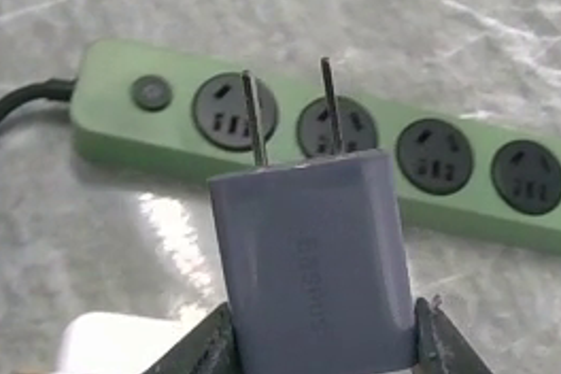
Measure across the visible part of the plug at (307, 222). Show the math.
True size ≈ 2.8 cm
Edges: (217, 237), (397, 209)
Size in the image = √((397 − 217)² + (237 − 209)²) = 182 px
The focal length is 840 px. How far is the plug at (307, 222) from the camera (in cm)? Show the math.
Depth = focal length × true size ÷ size in the image = 840 × 2.8 ÷ 182 = 12.9 cm
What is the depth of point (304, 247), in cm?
12.5
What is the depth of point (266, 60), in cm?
40.0
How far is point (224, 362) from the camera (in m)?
0.12
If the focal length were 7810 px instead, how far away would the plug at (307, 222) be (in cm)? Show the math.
Depth = focal length × true size ÷ size in the image = 7810 × 2.8 ÷ 182 = 120.2 cm
